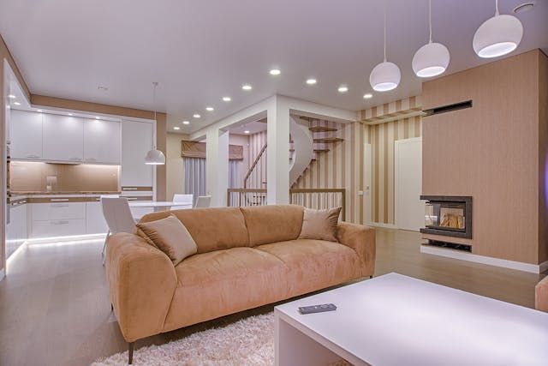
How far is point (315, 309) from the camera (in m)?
1.489
